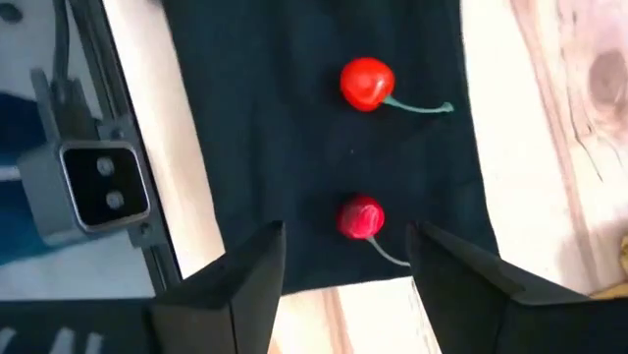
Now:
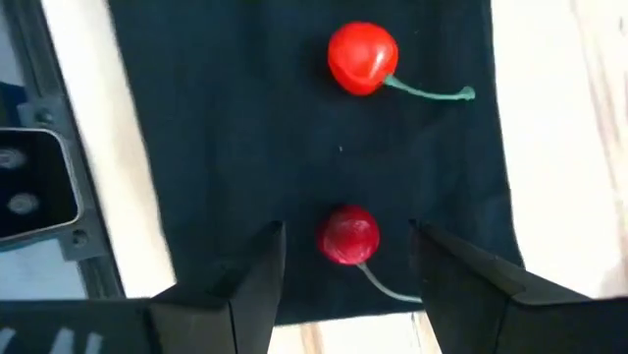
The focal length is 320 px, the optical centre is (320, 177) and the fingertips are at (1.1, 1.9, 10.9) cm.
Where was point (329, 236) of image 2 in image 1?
[345, 217]
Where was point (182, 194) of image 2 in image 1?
[230, 188]
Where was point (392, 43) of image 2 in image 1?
[389, 73]
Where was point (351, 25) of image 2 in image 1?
[358, 60]
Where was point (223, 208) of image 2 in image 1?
[263, 198]
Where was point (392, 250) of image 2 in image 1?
[394, 228]
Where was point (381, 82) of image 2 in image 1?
[381, 101]
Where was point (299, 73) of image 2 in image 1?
[318, 95]
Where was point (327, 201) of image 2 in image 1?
[343, 191]
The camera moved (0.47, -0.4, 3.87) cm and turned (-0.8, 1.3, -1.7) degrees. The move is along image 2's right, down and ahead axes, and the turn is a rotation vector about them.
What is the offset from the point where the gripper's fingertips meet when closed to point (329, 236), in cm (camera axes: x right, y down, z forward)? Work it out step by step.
Same point in image 1: (345, 217)
Lens distortion: small
Corrected for the turn = (345, 217) rotated by (0.8, -1.3, 1.7) degrees = (337, 213)
Shift in y = 213 - 236 = -23 px
Pixels from centre = 213 - 177 = 36 px
Depth = (focal length * move down - pixels from centre * move ahead) / shift = (320 * (-0.4) - 36 * 3.87) / (-23) = (-128 - 139.32) / (-23) = -267.32 / (-23) = 11.6 cm
Right of the camera = (x - centre x) * depth / focal length = (329 - 320) * 11.6 / 320 = 0.3 cm
Down from the camera = (y - centre y) * depth / focal length = (236 - 177) * 11.6 / 320 = 2.1 cm
Offset = (right, down, depth) - fingertips = (0.3, 2.1, 11.6) - (1.1, 1.9, 10.9) = (-0.8, 0.2, 0.7) cm
If I closed now, would that point be between the fingertips? maybe
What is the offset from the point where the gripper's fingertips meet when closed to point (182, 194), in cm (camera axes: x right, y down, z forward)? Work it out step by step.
Same point in image 1: (230, 188)
Lens distortion: small
Corrected for the turn = (230, 188) rotated by (0.8, -1.3, 1.7) degrees = (222, 181)
Shift in x = 222 - 182 = 40 px
Pixels from centre = 222 - 320 = -98 px
Depth = (focal length * move right - pixels from centre * move ahead) / shift = (320 * 0.47 - (-98) * 3.87) / 40 = (150.4 - (-379.26)) / 40 = 529.66 / 40 = 13.2 cm
Right of the camera = (x - centre x) * depth / focal length = (182 - 320) * 13.2 / 320 = -5.7 cm
Down from the camera = (y - centre y) * depth / focal length = (194 - 177) * 13.2 / 320 = 0.7 cm
Offset = (right, down, depth) - fingertips = (-5.7, 0.7, 13.2) - (1.1, 1.9, 10.9) = (-6.8, -1.2, 2.3) cm
If I closed now, would that point be between the fingertips? no
